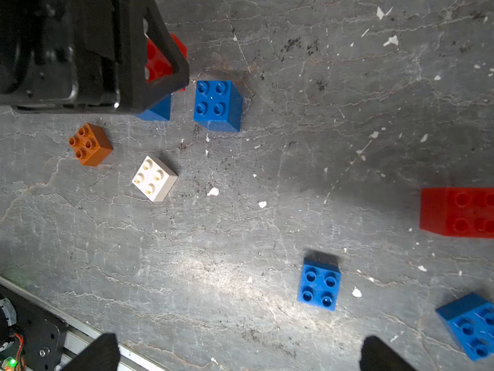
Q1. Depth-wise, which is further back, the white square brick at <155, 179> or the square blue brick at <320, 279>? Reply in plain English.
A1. Out of the white square brick at <155, 179> and the square blue brick at <320, 279>, the one further from the camera is the white square brick.

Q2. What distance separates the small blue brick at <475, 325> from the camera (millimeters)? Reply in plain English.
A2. The range from the camera to the small blue brick at <475, 325> is 183 mm.

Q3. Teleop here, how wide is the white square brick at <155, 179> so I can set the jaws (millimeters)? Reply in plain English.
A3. A grasp on the white square brick at <155, 179> requires a jaw opening of about 36 mm.

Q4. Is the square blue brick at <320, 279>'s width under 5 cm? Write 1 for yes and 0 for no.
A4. 1

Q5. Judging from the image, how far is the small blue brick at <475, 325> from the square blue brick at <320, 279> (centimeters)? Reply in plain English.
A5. From the small blue brick at <475, 325> to the square blue brick at <320, 279> it is 11 cm.

